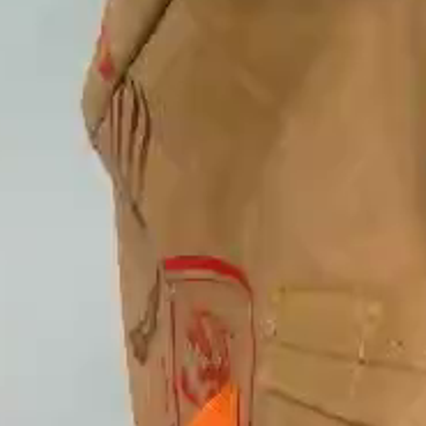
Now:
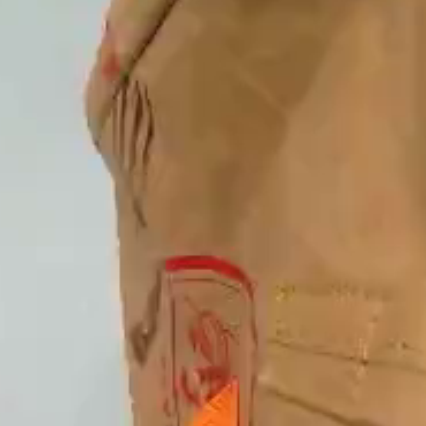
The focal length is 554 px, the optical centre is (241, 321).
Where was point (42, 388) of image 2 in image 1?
[38, 375]
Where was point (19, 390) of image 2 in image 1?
[15, 378]
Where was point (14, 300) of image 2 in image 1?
[7, 286]
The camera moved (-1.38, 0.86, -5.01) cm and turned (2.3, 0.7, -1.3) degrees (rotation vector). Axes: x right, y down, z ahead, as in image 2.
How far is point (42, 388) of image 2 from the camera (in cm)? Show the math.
Match in image 1: (38, 375)
Lens distortion: small
With the camera's turn undone = (38, 375) rotated by (-2.3, -0.7, 1.3) degrees = (28, 393)
Shift in x = 28 - 42 = -14 px
Pixels from centre = 28 - 241 = -213 px
Depth = (focal length * move right - pixels from centre * move ahead) / shift = (554 * (-1.38) - (-213) * (-5.01)) / (-14) = (-764.52 - 1067.13) / (-14) = -1831.65 / (-14) = 130.8 cm
